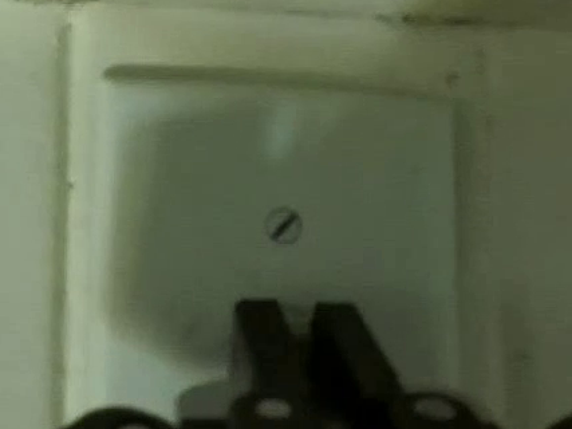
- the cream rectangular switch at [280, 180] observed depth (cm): 18.8
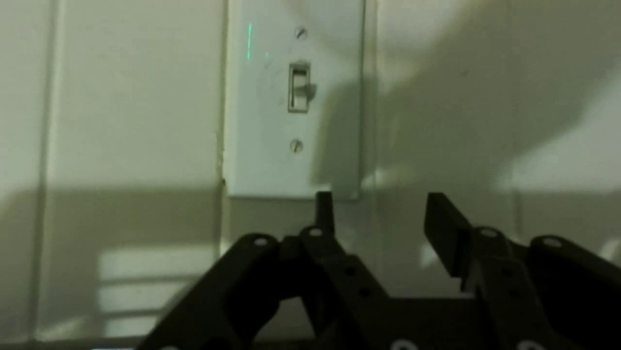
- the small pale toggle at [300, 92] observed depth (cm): 19.1
